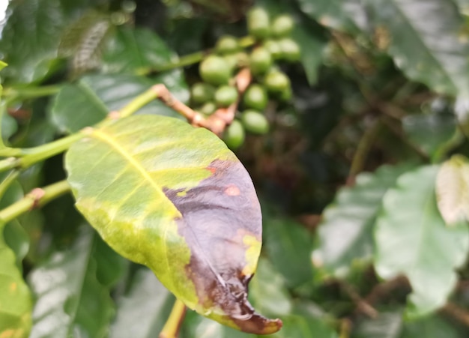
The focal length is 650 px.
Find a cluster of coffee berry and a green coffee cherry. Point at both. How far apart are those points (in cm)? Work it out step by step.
Cluster of coffee berry: pixel (260, 72), depth: about 28.9 cm
Green coffee cherry: pixel (215, 70), depth: about 27.1 cm
Difference in the image plane: about 2.0 cm
Depth difference = 28.9 - 27.1 = 1.8 cm
Straight-line distance = sqrt(difference in the image plane^2 + depth difference^2) = sqrt(2.0^2 + 1.8^2) = 2.7 cm
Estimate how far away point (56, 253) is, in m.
0.277
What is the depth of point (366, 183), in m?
0.322
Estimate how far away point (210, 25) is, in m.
0.354
